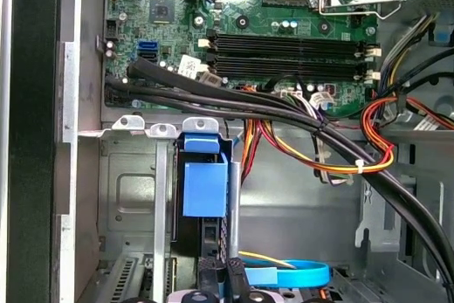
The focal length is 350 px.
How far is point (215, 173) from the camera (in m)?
0.167
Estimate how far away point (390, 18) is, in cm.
31.6
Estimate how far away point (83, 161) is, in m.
0.261
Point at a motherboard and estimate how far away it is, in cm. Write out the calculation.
Pixel: (212, 0)
Edge pixels: (106, 10), (376, 19)
Size in the image = sqrt((376 - 106)^2 + (19 - 10)^2) = 270 px
True size ≈ 24.3 cm
Depth = focal length * true size / size in the image = 350 * 24.3 / 270 = 31.5 cm
